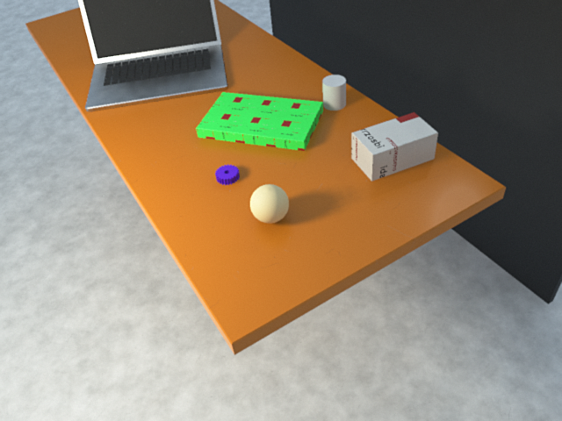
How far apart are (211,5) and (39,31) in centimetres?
59.8

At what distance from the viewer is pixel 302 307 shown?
0.76 metres

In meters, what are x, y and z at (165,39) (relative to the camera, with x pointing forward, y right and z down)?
(1.340, -0.301, -0.445)

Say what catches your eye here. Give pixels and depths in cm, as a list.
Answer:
- laptop [152,51]: 134.6 cm
- ball [269,203]: 83.1 cm
- box [262,120]: 106.0 cm
- cylinder [334,92]: 107.5 cm

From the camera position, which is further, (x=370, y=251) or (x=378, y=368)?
(x=378, y=368)

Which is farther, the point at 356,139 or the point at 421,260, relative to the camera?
the point at 421,260

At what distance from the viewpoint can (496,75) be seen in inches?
48.48

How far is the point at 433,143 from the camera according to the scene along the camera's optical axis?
0.93m

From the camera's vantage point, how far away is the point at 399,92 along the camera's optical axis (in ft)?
5.16

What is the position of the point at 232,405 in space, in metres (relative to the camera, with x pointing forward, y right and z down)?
(1.284, -0.122, 0.487)

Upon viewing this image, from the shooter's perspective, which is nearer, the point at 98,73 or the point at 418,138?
the point at 418,138

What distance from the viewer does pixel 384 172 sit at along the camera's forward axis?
3.045 ft

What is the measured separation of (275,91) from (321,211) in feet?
1.36

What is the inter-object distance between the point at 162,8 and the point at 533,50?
88.9cm

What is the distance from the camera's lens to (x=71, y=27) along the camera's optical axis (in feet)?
5.10

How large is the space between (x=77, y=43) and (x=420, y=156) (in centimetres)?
105.7

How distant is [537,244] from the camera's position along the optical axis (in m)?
1.35

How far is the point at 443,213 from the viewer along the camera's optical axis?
0.86 m
